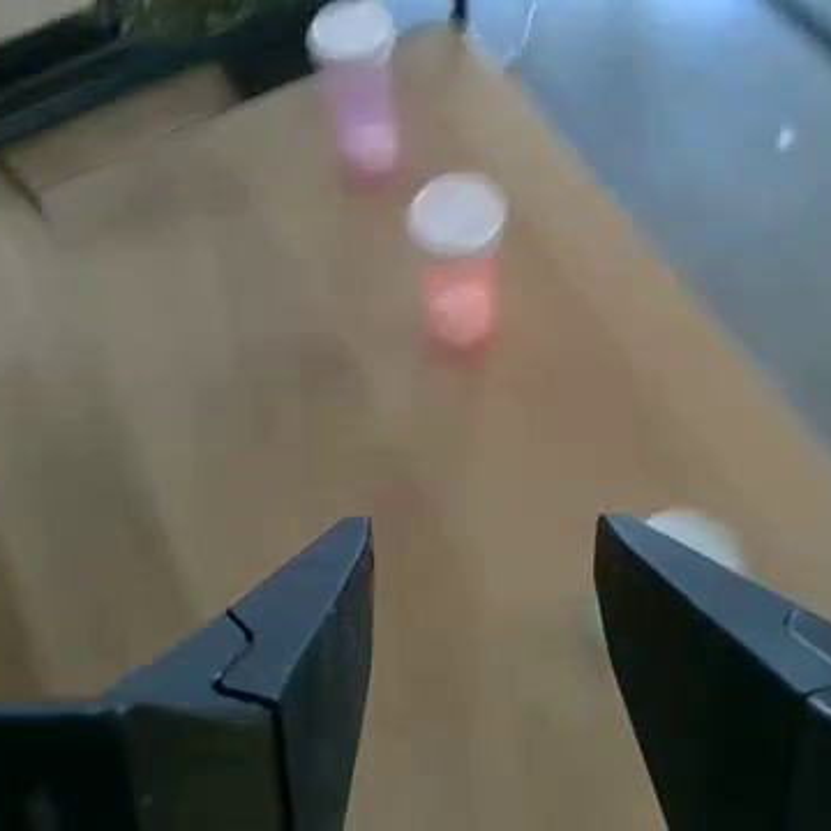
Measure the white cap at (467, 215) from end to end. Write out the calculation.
Real span ~ 2.7 cm
Endpoints: (409, 215), (506, 215)
Span in the image = 506 - 409 = 97 px
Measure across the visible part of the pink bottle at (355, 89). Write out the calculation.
Real span ~ 2.4 cm
Endpoints: (325, 90), (394, 89)
Span in the image = sqrt((394 - 325)**2 + (90 - 89)**2) = 69 px
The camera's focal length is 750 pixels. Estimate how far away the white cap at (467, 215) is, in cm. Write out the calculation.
Distance = focal length * real span / span in the image = 750 * 2.7 / 97 = 20.9 cm
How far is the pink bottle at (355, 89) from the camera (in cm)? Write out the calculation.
Distance = focal length * real span / span in the image = 750 * 2.4 / 69 = 26.1 cm
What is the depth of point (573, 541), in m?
0.23
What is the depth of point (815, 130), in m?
1.57
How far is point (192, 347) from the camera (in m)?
0.27
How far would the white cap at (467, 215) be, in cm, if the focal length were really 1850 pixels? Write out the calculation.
Distance = focal length * real span / span in the image = 1850 * 2.7 / 97 = 51.5 cm
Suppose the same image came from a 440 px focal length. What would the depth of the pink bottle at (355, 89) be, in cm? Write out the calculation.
Distance = focal length * real span / span in the image = 440 * 2.4 / 69 = 15.3 cm
